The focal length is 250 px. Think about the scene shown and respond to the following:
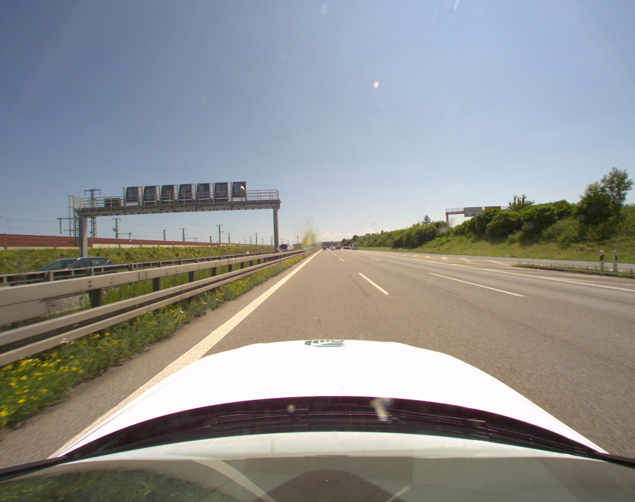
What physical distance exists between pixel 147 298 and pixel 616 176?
1546 inches

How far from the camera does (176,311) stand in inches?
183

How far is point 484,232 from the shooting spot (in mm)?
43100

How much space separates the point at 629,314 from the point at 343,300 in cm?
592

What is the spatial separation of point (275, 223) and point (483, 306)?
21072 millimetres

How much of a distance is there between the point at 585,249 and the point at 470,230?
79.1 feet

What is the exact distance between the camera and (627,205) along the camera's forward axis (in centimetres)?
2518

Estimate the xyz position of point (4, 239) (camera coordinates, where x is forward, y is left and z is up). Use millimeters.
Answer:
(28861, 35946, 1382)

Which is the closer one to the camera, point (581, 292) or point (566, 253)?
point (581, 292)

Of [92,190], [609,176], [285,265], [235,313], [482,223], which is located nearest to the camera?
[235,313]

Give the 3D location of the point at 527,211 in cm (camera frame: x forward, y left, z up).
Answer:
(3210, -2777, 519)

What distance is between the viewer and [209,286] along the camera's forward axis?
21.8 ft

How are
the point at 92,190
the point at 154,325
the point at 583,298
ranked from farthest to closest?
the point at 92,190
the point at 583,298
the point at 154,325

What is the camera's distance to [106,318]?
355cm

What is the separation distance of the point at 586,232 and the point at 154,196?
149ft

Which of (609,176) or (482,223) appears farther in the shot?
(482,223)

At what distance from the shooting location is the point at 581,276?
10.4 metres

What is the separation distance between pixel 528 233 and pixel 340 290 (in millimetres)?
36068

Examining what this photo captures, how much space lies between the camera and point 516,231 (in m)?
35.0

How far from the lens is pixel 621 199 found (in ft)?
79.7

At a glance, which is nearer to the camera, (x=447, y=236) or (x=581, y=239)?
(x=581, y=239)

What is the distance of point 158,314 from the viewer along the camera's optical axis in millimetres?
4508

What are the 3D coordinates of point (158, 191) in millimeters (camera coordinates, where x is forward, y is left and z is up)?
(25968, 16631, 6098)
